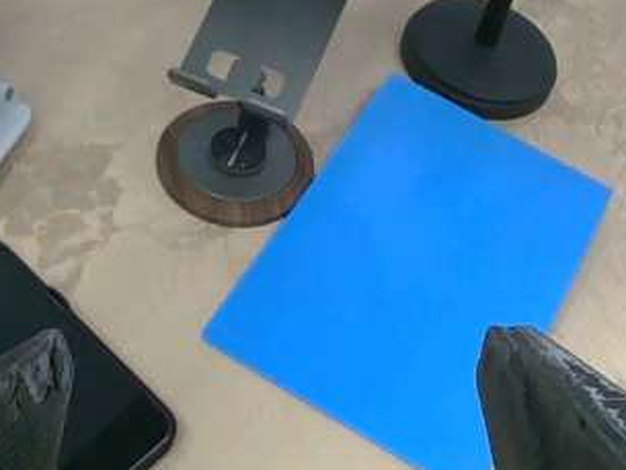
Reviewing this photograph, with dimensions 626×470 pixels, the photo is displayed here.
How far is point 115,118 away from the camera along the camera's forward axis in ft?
1.76

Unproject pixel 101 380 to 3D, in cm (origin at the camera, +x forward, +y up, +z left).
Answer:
(42.5, -6.9, 10.0)

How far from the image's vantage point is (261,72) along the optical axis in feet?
1.53

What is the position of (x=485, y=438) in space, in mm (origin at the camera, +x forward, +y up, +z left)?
(451, -103, -88)

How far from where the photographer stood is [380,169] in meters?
0.54

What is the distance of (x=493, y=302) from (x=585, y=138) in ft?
0.56

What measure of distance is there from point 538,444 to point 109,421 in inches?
12.52

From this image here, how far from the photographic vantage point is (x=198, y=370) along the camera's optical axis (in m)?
0.45

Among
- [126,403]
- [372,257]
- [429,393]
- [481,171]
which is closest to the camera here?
[126,403]

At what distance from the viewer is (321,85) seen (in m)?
0.58

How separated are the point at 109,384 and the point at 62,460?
41mm

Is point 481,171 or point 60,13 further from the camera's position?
point 60,13

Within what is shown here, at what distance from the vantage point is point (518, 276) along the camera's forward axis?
0.51 m

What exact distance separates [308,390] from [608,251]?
0.22 m

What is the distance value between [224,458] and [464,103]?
29.0 centimetres

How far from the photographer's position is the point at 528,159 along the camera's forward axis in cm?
55.4

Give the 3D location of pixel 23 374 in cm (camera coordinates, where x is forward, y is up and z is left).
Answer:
(12.7, -2.0, 4.1)

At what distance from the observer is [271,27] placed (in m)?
0.47

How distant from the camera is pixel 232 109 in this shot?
54.5cm

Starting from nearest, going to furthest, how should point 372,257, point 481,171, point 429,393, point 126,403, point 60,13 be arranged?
point 126,403
point 429,393
point 372,257
point 481,171
point 60,13

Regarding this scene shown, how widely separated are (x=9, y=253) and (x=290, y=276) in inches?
5.78

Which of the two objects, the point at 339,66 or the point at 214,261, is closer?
the point at 214,261

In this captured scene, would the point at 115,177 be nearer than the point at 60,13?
Yes
